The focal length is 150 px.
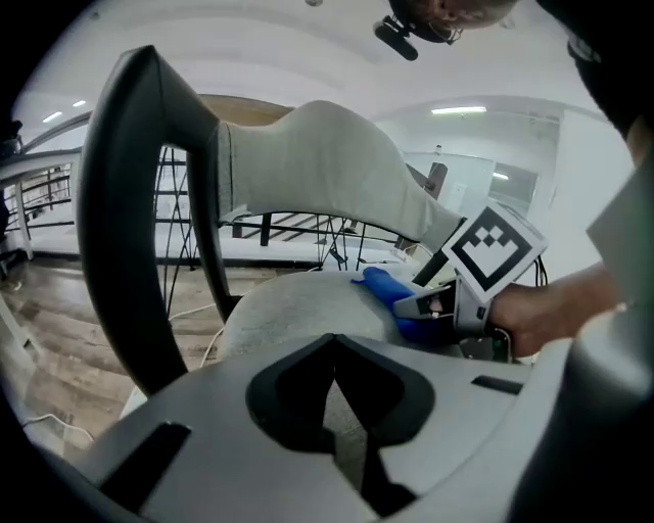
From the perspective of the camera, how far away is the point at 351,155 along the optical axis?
1.020 feet

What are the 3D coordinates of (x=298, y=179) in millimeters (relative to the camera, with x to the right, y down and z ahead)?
(-59, -152, 267)

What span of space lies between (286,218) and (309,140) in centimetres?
219.4

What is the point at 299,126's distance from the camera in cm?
22.3

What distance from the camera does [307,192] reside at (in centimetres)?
29.2

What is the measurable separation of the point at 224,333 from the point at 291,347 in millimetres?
103

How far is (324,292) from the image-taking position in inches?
9.02

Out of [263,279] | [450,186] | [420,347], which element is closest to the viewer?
[420,347]

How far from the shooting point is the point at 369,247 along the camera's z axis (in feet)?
5.06

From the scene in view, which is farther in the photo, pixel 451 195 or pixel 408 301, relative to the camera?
pixel 451 195

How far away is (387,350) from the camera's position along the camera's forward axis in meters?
0.08

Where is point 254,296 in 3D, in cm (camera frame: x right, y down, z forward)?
(-9.9, 4.8, 18.9)

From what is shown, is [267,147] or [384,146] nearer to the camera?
[267,147]

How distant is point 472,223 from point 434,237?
0.914 feet

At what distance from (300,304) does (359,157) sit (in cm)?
34.1

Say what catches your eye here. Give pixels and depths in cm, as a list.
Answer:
- cloth [388,291]: 23.0 cm
- seat [291,305]: 18.6 cm

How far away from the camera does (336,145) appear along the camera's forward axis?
28.6 cm

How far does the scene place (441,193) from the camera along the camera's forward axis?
9.956 feet
